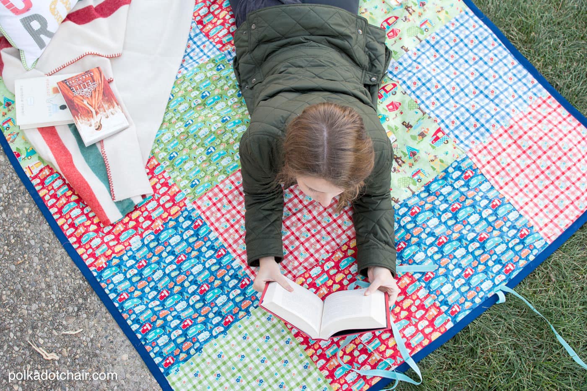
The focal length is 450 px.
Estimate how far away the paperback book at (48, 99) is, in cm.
192.7
